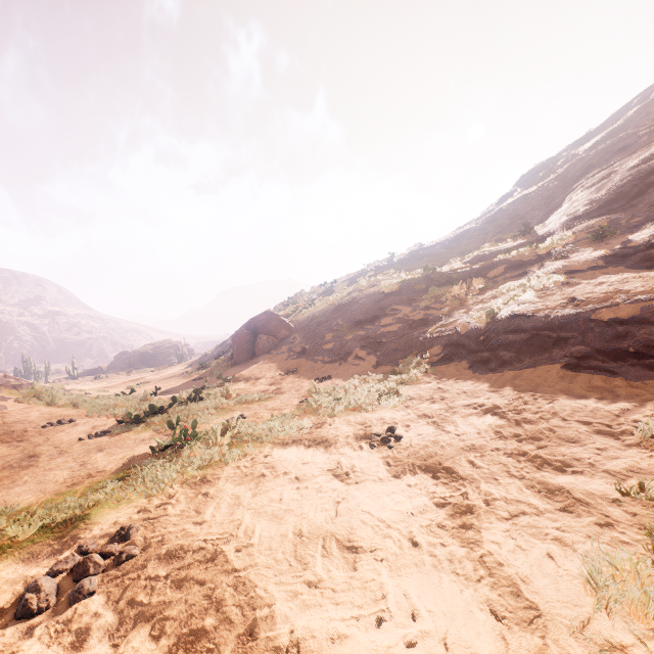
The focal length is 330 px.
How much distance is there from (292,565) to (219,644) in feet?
2.09

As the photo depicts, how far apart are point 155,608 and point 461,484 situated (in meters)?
2.47

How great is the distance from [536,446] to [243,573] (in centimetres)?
317

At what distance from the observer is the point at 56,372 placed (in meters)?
68.0

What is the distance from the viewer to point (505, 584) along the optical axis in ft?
5.97

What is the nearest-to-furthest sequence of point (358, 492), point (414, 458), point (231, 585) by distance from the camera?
point (231, 585), point (358, 492), point (414, 458)

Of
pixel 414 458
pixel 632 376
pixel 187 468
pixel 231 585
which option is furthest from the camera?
pixel 632 376

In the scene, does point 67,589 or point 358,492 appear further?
point 358,492

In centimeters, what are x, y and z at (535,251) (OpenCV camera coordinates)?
(752, -270, 1177)

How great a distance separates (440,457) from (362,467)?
883 mm

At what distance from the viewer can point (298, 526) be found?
2635mm

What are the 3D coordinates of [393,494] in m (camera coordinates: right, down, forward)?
(0.61, 1.52, 2.98)

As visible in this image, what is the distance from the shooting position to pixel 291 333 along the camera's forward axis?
59.9 feet

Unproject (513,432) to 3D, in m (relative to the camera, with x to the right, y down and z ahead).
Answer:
(2.24, 1.27, 3.94)

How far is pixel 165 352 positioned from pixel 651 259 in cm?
6690

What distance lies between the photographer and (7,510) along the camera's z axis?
3570 mm

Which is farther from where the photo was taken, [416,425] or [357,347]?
[357,347]

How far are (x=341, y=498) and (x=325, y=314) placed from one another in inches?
586

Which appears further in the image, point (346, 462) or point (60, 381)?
point (60, 381)

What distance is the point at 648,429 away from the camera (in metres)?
3.21

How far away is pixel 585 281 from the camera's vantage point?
774 centimetres

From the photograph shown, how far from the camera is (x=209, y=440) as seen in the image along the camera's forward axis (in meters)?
5.05

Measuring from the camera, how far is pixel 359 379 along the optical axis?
8805 mm
